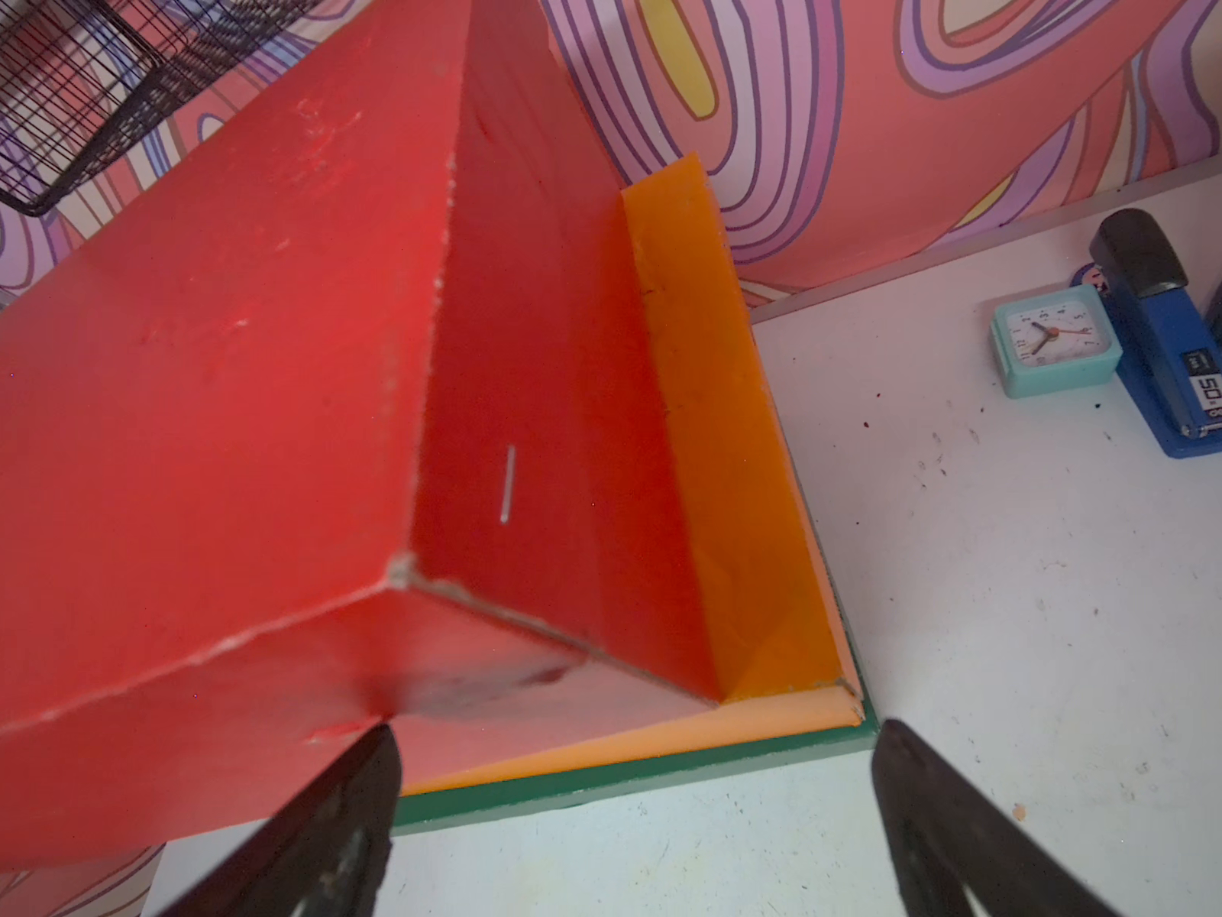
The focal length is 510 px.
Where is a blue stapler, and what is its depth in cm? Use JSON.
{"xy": [1171, 371], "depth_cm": 31.5}
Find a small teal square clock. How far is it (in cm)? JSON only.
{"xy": [1054, 338], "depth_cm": 36.5}
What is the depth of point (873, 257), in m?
0.488
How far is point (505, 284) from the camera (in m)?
0.106
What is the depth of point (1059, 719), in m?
0.293
